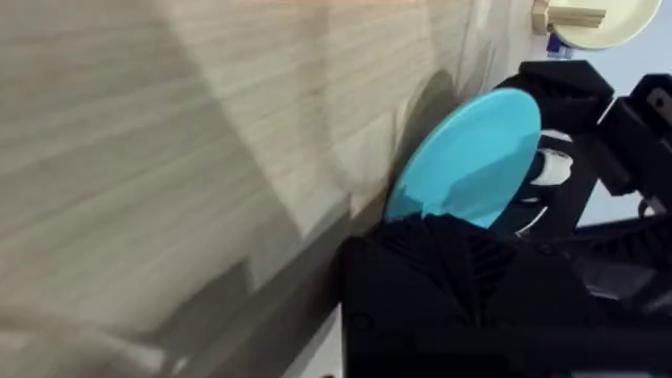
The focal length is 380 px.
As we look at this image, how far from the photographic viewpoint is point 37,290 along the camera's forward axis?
0.055 meters

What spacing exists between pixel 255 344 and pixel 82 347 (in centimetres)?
5.9

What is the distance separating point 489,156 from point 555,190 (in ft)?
5.487

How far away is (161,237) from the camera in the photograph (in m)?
0.072

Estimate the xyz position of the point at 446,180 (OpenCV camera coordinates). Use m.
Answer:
(0.060, -0.007, 0.202)

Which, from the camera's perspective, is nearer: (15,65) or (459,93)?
(15,65)

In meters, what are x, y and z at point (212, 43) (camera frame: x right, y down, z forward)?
(-0.021, -0.027, 0.068)

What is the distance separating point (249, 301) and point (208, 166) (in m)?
0.046

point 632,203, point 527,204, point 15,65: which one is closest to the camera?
point 15,65

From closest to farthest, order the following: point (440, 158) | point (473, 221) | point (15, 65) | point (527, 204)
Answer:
point (15, 65) < point (440, 158) < point (473, 221) < point (527, 204)

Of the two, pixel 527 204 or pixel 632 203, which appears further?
pixel 632 203

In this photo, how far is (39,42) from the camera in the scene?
0.151ft

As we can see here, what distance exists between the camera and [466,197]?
0.215m

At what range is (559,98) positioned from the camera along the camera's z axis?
258 millimetres

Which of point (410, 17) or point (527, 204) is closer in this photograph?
point (410, 17)

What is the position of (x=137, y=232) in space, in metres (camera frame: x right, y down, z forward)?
(-0.034, 0.007, 0.067)

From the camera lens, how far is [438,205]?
0.680 ft

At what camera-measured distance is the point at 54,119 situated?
50 mm

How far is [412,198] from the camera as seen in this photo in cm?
19.2

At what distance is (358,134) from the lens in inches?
5.29

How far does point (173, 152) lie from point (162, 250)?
0.019 meters

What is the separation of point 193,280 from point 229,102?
0.128 ft

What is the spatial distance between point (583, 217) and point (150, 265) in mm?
2673
